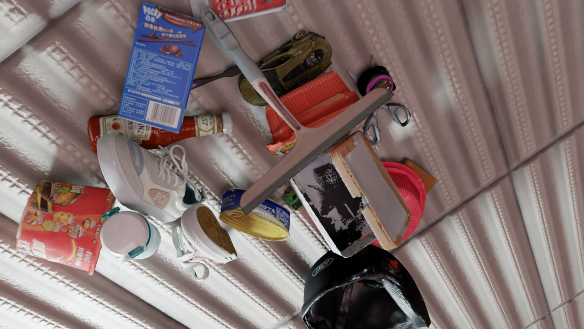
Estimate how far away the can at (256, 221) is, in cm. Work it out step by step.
Edges: (221, 203), (289, 228)
Real size across the view ≈ 13.3 cm
Size in the image = √((289 - 221)² + (228 - 203)²) = 72 px
Focal length ≈ 420 px
Distance from the camera = focal length × real size / size in the image = 420 × 13.3 / 72 = 77.6 cm
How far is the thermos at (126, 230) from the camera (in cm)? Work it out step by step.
Edges: (100, 234), (160, 235)
Real size across the view ≈ 9.1 cm
Size in the image = √((160 - 100)² + (235 - 234)²) = 60 px
Distance from the camera = focal length × real size / size in the image = 420 × 9.1 / 60 = 63.7 cm
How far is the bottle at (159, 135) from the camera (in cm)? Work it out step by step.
Edges: (87, 134), (232, 126)
Real size across the view ≈ 21.9 cm
Size in the image = √((232 - 87)² + (134 - 126)²) = 145 px
Distance from the camera = focal length × real size / size in the image = 420 × 21.9 / 145 = 63.4 cm
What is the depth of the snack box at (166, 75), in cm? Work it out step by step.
Edges: (173, 10), (145, 124)
Real size across the view ≈ 16.0 cm
Size in the image = √((173 - 145)² + (124 - 10)²) = 117 px
Distance from the camera = focal length × real size / size in the image = 420 × 16.0 / 117 = 57.4 cm
